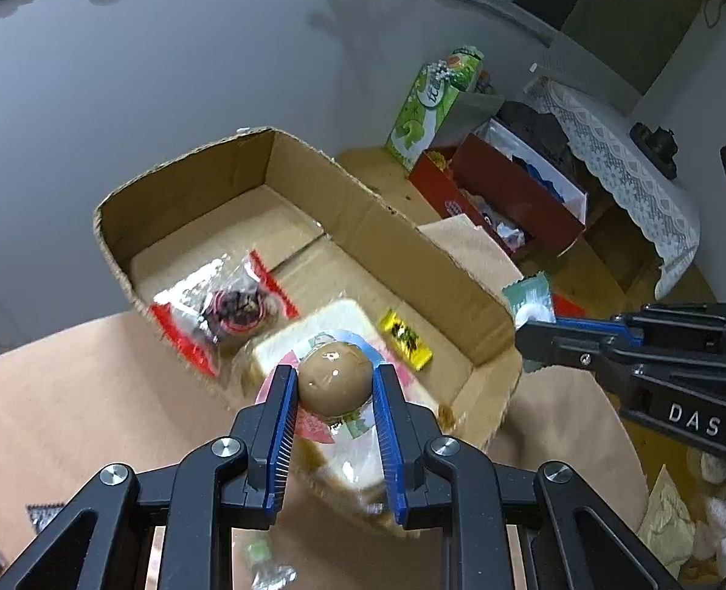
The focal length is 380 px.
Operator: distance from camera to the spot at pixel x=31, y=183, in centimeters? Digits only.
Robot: 38.9
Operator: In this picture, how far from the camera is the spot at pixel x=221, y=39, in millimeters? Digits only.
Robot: 419
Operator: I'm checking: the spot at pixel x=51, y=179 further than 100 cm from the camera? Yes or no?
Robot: no
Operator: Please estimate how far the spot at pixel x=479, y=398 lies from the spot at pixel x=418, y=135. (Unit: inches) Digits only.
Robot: 27.1
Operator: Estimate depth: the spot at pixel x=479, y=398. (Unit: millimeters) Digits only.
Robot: 236
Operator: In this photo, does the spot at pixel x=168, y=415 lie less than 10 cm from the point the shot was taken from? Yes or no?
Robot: no
